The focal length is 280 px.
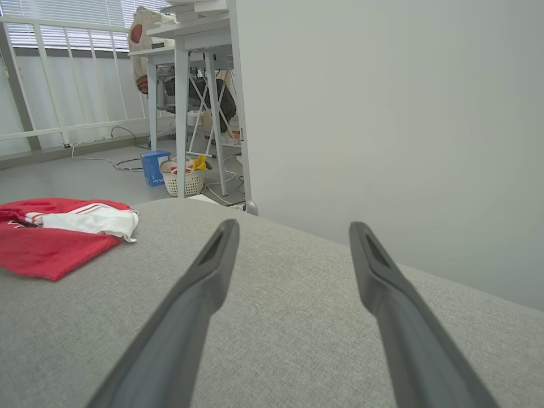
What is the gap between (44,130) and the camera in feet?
7.762

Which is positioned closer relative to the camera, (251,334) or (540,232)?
(251,334)

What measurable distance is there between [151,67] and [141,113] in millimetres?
1383

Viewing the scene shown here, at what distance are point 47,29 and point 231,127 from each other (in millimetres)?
1651

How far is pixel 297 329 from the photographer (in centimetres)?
23.5

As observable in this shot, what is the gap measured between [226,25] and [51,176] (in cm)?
189.0

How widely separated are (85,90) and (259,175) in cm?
258.8

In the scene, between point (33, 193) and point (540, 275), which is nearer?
point (540, 275)

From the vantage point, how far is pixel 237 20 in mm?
645

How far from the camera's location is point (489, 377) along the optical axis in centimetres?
18.7

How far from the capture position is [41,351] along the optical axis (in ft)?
0.763

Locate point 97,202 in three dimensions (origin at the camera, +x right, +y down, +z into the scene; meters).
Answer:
(-0.284, -0.003, 0.464)

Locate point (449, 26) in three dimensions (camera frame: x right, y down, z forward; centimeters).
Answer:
(25.1, -25.2, 37.5)

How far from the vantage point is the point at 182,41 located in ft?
3.361

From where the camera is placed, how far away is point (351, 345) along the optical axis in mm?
217

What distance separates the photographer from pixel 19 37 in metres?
2.134

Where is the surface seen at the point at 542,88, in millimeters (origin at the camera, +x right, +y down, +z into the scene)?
(345, -148, 329)

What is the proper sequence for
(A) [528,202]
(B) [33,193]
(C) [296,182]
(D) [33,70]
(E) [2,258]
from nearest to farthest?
(E) [2,258], (A) [528,202], (C) [296,182], (B) [33,193], (D) [33,70]

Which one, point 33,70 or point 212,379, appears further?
point 33,70

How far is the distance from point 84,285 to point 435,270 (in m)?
0.546

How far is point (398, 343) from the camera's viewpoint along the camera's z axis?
0.208 feet

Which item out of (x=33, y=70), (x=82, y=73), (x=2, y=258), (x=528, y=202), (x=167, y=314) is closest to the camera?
(x=167, y=314)

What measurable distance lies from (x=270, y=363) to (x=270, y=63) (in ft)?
1.957
